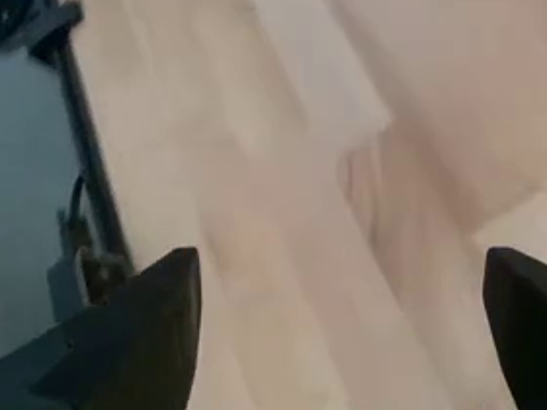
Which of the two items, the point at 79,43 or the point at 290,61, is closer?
the point at 290,61

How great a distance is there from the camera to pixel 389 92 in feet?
1.22

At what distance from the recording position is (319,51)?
404 mm

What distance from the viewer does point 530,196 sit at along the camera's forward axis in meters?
0.32

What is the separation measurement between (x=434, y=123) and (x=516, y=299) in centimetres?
27.3

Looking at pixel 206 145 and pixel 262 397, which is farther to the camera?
pixel 206 145

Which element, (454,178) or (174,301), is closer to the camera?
(174,301)

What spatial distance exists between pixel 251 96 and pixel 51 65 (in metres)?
0.22

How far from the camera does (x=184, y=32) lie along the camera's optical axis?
18.25 inches

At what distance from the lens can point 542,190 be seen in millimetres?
318

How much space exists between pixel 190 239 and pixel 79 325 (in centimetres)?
33.7

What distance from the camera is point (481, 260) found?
1.060 feet

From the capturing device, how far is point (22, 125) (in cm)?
173.8

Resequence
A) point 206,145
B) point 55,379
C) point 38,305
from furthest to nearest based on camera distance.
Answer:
point 38,305 → point 206,145 → point 55,379

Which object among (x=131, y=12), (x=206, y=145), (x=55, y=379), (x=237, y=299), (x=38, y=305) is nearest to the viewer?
(x=55, y=379)

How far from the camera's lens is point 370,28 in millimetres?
390

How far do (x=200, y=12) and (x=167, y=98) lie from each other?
70mm

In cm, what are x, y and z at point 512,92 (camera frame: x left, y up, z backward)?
(-13.1, 6.1, -33.8)

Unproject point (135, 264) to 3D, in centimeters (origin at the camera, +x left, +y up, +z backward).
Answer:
(9.0, -3.9, -42.5)

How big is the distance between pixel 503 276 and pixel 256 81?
1.111 feet

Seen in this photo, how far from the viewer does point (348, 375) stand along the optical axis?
0.34 meters

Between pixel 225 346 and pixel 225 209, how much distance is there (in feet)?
0.28

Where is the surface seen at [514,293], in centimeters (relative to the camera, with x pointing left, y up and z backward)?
(-3.6, -1.3, -9.5)
